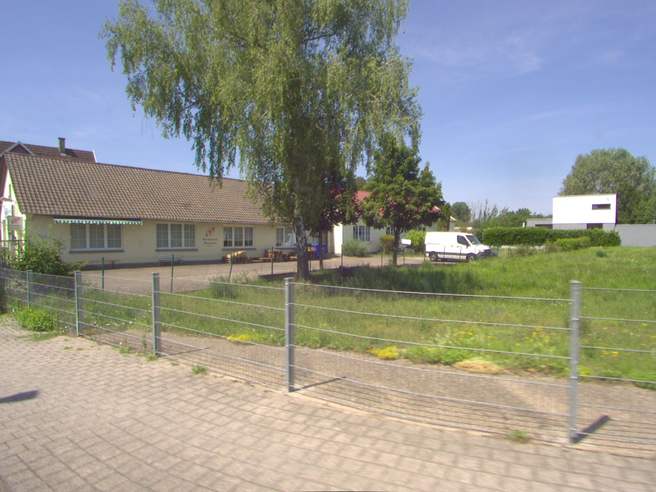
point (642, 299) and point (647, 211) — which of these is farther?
point (647, 211)

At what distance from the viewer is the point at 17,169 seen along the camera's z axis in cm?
2385

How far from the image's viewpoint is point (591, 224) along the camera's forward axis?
53636mm

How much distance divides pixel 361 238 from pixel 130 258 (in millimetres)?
21237

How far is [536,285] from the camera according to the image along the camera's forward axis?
16.3m

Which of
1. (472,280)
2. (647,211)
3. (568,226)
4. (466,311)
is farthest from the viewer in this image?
(647,211)

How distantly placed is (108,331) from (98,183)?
22500 mm

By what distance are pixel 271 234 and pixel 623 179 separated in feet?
214

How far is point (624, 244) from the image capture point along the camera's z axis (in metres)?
49.4

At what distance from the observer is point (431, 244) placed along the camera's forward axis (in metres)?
32.6

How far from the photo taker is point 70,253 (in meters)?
22.9

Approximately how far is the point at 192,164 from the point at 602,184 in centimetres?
7491

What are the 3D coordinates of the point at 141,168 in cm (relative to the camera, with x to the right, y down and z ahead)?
(-1374, -545, 3026)

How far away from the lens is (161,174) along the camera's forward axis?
30.9 meters

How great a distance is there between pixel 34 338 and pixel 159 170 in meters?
26.2

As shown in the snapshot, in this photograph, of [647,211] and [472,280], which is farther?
[647,211]

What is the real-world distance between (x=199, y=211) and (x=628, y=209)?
68.0m

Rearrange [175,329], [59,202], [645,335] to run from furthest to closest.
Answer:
[59,202]
[645,335]
[175,329]

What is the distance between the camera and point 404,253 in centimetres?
4090

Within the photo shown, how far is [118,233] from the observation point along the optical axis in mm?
24742

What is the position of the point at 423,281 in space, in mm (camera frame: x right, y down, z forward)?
(3500, 1257, 14576)

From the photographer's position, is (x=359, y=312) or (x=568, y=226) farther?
(x=568, y=226)

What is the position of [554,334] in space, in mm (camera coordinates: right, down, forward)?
(3891, 1459, 6755)
